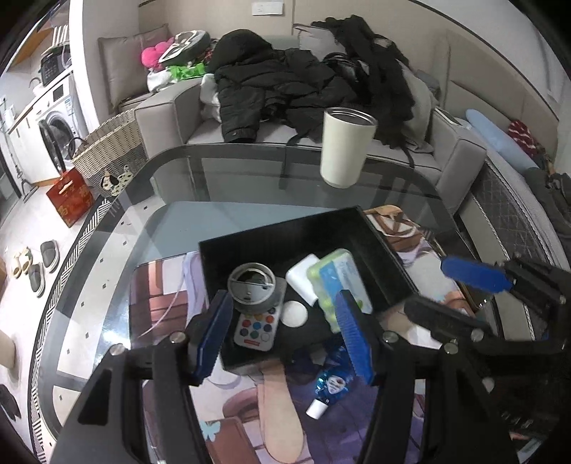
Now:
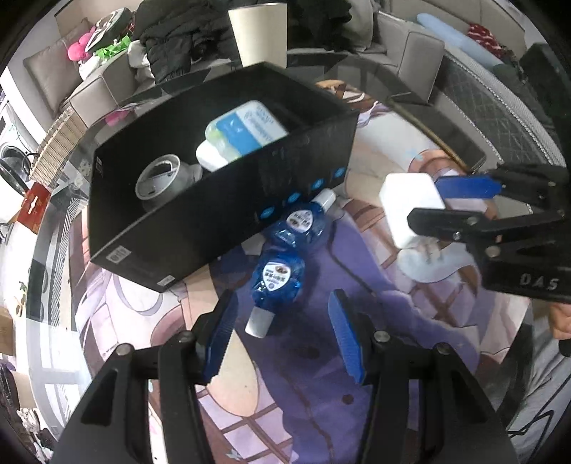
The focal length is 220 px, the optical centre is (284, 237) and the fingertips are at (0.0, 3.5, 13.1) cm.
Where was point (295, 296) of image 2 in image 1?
[343, 396]
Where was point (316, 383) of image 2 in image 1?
[340, 446]
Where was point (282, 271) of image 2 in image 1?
[340, 382]
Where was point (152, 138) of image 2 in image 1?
[250, 247]
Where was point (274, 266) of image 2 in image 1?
[336, 378]
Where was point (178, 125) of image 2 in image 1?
[277, 244]
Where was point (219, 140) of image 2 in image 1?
[317, 281]
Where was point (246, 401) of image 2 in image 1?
[291, 454]
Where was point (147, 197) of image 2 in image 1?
[243, 302]
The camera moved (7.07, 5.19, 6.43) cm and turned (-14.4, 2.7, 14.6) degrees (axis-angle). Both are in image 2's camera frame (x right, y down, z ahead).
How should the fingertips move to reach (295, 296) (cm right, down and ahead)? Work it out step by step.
Match in image 1: (343, 396)
Lens distortion: too large to triangulate
Estimated depth ≈ 13.1 cm
Right of the camera = (x − centre x) × depth / focal length = (295 − 284) × 13.1 / 220 = 0.7 cm
Down from the camera = (y − centre y) × depth / focal length = (296 − 237) × 13.1 / 220 = 3.5 cm
Offset = (right, down, depth) − fingertips = (0.7, 3.5, 13.1) − (0.0, 3.5, 13.1) = (0.7, 0.0, 0.0) cm
If I closed now, would that point be between the fingertips? yes
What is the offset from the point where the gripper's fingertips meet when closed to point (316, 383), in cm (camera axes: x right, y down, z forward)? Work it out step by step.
Match in image 1: (340, 446)
Lens distortion: too large to triangulate
Estimated depth ≈ 11.5 cm
Right of the camera ≈ 2.0 cm
Down from the camera ≈ 9.2 cm
Offset = (right, down, depth) − fingertips = (2.0, 9.2, 11.5) − (0.0, 3.5, 13.1) = (2.0, 5.7, -1.6) cm
If I closed now, would that point be between the fingertips? no
